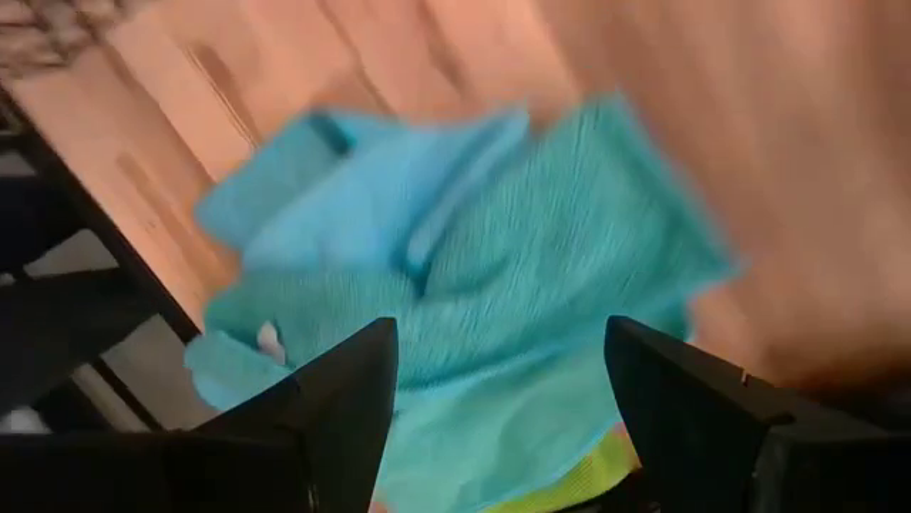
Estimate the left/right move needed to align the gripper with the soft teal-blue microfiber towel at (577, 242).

Best guess: 4 centimetres right.

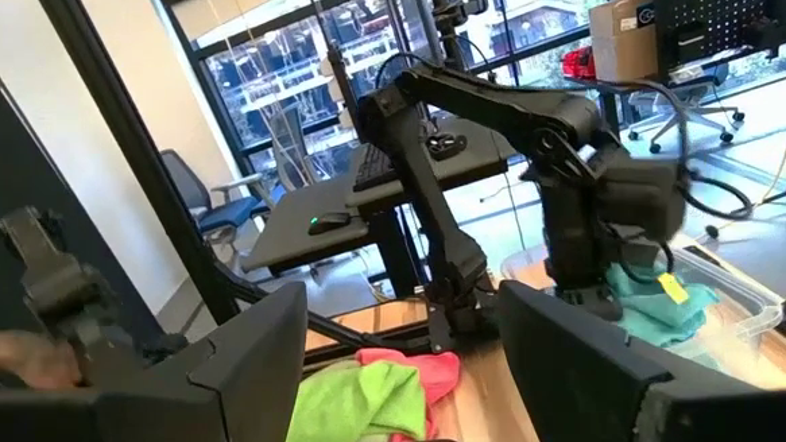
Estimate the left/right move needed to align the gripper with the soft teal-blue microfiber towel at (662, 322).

Best guess: 29 centimetres right.

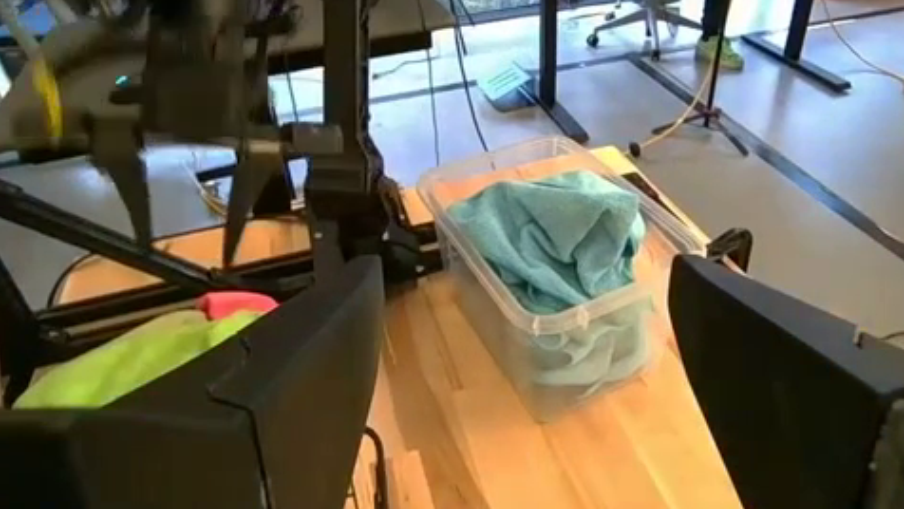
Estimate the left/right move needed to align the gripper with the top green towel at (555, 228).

Best guess: 6 centimetres right.

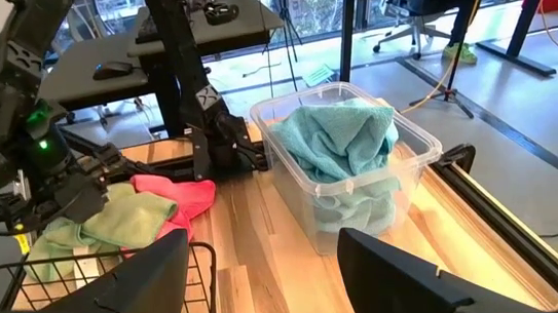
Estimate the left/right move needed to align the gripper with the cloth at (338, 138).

Best guess: 12 centimetres right.

